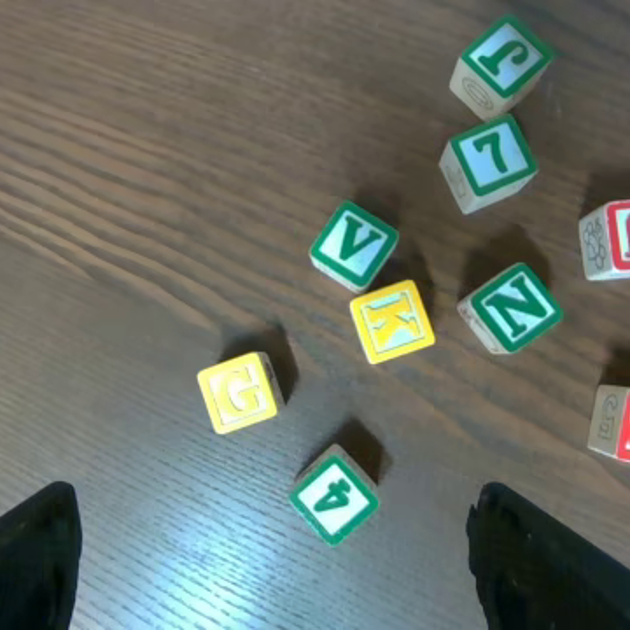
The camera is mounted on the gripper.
The green picture cube at <357, 242> is roughly 3.1 cm across.
